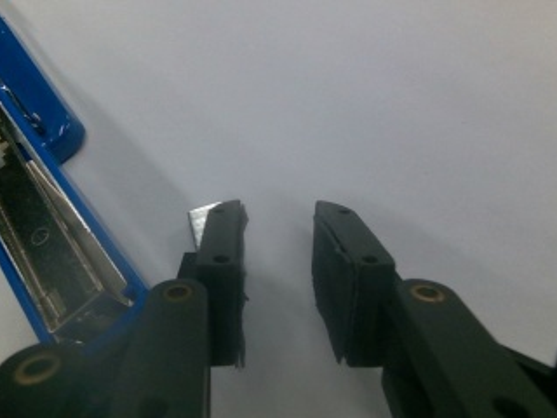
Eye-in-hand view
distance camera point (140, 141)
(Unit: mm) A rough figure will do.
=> 142
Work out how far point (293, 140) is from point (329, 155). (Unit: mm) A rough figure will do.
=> 15
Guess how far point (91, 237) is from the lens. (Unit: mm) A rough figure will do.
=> 89
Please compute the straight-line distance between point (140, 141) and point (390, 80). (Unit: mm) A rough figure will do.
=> 98
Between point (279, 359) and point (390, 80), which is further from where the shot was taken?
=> point (390, 80)
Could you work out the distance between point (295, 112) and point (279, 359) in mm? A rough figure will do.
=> 87
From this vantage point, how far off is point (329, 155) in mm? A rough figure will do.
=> 134
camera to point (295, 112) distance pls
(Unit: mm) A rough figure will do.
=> 143
